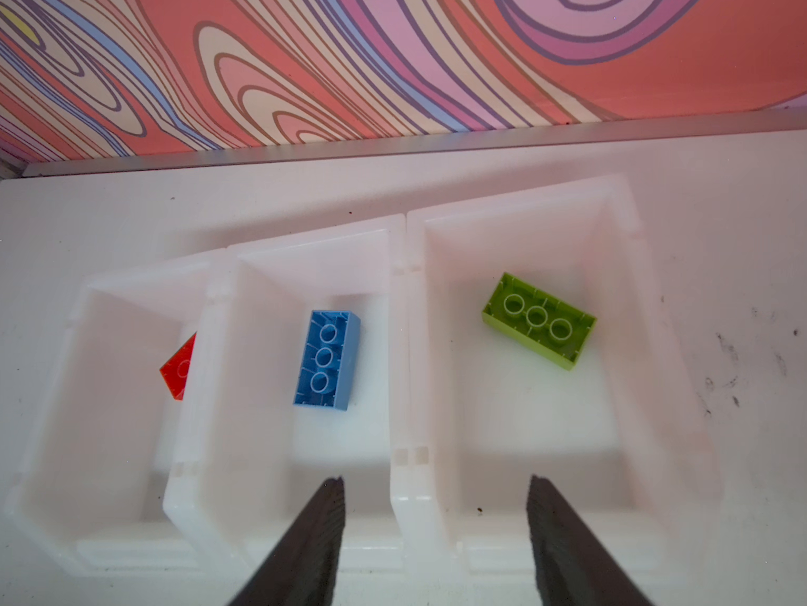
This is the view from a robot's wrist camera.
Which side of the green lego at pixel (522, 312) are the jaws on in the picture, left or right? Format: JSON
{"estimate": "left"}
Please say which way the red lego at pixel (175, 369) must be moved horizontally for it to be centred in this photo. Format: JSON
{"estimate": "right"}
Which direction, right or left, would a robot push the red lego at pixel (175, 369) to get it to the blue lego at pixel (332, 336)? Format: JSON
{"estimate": "right"}
